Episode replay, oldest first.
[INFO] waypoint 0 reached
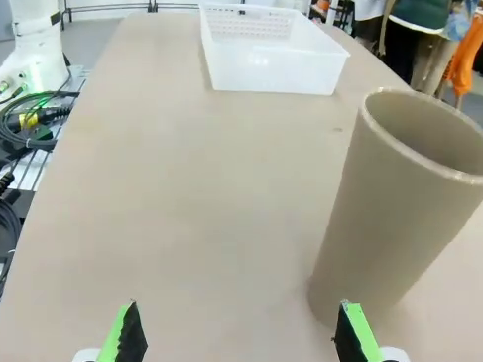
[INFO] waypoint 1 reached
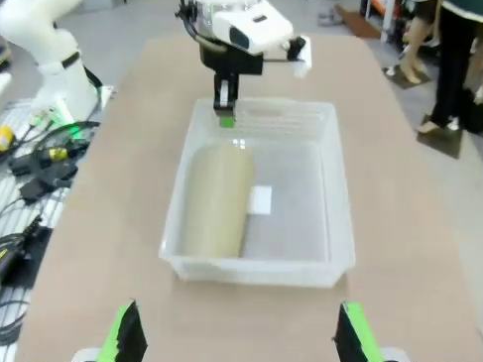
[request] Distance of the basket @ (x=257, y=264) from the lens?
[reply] I'd estimate 37.0 cm.
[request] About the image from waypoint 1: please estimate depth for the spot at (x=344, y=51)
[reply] Around 83.8 cm.
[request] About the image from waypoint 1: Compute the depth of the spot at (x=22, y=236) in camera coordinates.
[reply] Its depth is about 60.1 cm.
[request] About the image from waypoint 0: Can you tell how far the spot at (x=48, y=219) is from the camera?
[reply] About 29.8 cm from the camera.
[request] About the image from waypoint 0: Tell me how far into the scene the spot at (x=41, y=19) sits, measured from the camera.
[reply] Approximately 63.2 cm.
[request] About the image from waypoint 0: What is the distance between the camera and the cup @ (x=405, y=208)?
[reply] It's roughly 15.9 cm from the lens.
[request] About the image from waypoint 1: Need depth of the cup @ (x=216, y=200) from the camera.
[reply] 41.6 cm or so.
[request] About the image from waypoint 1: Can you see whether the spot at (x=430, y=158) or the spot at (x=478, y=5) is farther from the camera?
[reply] Farther: the spot at (x=430, y=158)
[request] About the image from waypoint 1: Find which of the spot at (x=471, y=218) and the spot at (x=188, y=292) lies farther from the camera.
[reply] Looks like the spot at (x=471, y=218).
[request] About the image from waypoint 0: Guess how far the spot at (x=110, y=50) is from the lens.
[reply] Its depth is about 63.5 cm.
